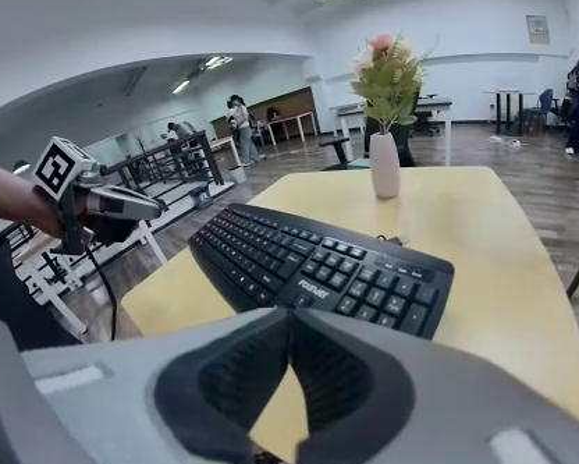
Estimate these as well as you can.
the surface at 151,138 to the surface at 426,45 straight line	7.72 meters
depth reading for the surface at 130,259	2.34 meters
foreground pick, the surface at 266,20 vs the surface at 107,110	the surface at 266,20
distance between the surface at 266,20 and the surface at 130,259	5.12 meters
